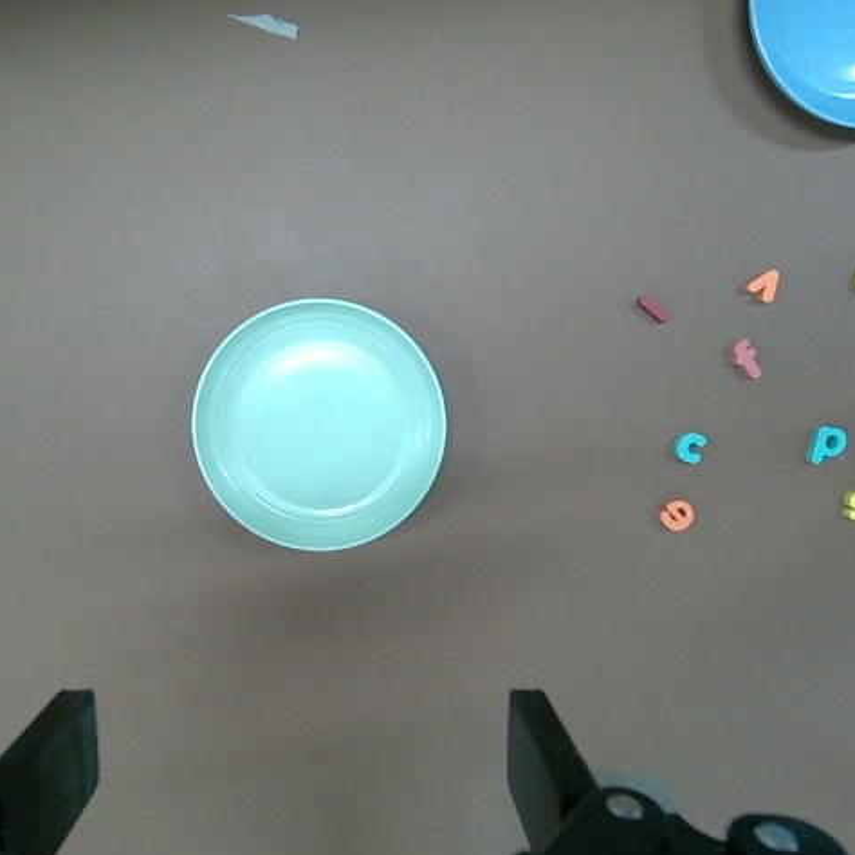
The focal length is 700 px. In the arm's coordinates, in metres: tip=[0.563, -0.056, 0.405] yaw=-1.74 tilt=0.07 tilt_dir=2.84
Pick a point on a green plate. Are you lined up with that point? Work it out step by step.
Green plate: at (320, 415)
Spot straight below the gripper: (340, 439)
Gap right in the picture: about -0.016 m
Gap up in the picture: about 0.019 m
Picture right, in the arm's axes = (cos(yaw), sin(yaw)) = (cos(-1.74), sin(-1.74)) = (-0.168, -0.986)
Picture up, in the arm's axes = (-sin(yaw), cos(yaw)) = (0.986, -0.168)
Move = gap right * picture right + gap up * picture up = -0.016 * (-0.168, -0.986) + 0.019 * (0.986, -0.168) = (0.021, 0.013) m
New position = tip + move = (0.563, -0.056) + (0.021, 0.013) = (0.584, -0.043) m
Length of the move = sqrt(0.021^2 + 0.013^2) = 0.025 m
Lined up (within 0.02 m)? 0.025 >= 0.02, so no
